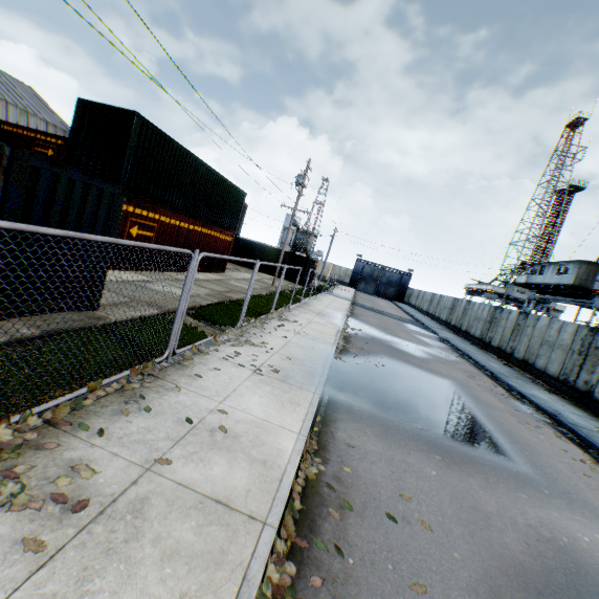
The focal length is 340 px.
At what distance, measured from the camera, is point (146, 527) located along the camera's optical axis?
9.47 feet

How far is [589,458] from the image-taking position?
9.02 metres

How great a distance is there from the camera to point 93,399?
4294 mm

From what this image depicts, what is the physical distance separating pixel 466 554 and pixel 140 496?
3.80m

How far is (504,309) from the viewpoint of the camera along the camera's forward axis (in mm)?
24767

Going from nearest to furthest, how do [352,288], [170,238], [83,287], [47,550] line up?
[47,550]
[83,287]
[170,238]
[352,288]

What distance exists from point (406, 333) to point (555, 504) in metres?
17.7

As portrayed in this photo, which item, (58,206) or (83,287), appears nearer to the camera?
(58,206)

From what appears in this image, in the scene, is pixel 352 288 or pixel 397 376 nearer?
pixel 397 376

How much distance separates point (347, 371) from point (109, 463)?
24.5 feet

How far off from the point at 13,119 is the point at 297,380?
58255 millimetres

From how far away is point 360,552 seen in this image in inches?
143

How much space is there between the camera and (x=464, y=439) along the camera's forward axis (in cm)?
766

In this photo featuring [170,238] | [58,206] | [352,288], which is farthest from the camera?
[352,288]

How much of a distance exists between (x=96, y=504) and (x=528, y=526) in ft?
19.0

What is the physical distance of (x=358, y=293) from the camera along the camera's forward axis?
58.0 meters

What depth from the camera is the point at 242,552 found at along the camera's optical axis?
2952 millimetres

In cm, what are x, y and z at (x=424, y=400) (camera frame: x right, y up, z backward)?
(349, -283, -957)

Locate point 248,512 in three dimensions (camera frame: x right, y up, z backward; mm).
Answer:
(-519, -2151, -3406)

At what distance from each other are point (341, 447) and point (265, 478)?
2.01 metres

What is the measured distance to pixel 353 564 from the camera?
3.45m

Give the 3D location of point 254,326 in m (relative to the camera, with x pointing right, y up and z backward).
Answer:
(-1.47, -0.88, -10.94)

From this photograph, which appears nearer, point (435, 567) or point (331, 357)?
point (435, 567)
